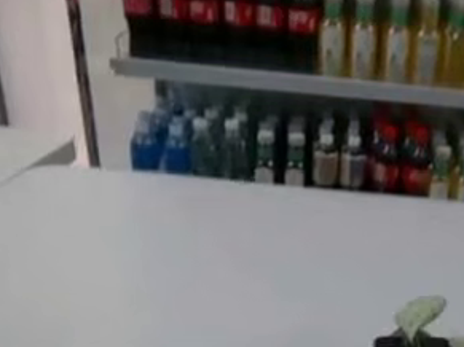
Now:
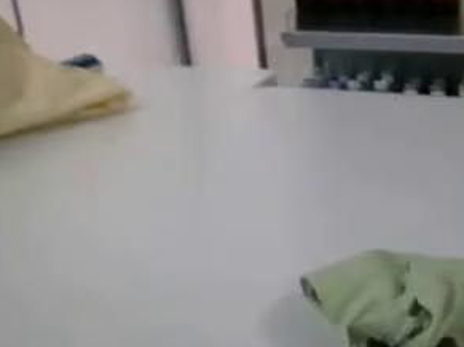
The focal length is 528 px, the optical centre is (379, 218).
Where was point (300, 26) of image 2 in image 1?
[135, 52]
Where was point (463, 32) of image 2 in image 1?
[323, 72]
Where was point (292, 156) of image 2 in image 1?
[61, 312]
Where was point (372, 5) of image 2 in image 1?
[221, 36]
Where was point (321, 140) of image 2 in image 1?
[115, 273]
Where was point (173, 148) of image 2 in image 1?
out of view
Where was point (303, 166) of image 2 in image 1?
[75, 334]
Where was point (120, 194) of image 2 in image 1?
out of view
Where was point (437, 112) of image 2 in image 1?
[287, 214]
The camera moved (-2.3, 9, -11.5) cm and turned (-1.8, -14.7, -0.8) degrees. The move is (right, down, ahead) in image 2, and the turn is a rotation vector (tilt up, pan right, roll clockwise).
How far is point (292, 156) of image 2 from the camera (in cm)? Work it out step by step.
Same point in image 1: (61, 312)
Lens distortion: small
Corrected for the turn = (61, 312) rotated by (1.8, 14.7, 0.8) degrees = (224, 283)
Parallax in y = 283 − 156 = 127 px
Pixels from centre = 283 − 218 = 65 px
Depth = (focal length × move down − pixels from centre × move ahead) ÷ parallax = (528 × 9 − 65 × (-11.5)) ÷ 127 = (4752 − (-747.5)) ÷ 127 = 5499.5 ÷ 127 = 43.3 cm
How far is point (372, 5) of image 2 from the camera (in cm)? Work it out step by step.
Same point in image 1: (221, 36)
Lens distortion: small
Corrected for the turn = (221, 36) rotated by (1.8, 14.7, 0.8) degrees = (363, 24)
Parallax in y = 24 − 5 = 19 px
Pixels from centre = 24 − 218 = -194 px
Depth = (focal length × move down − pixels from centre × move ahead) ÷ parallax = (528 × 9 − (-194) × (-11.5)) ÷ 19 = (4752 − 2231) ÷ 19 = 2521 ÷ 19 = 132.7 cm
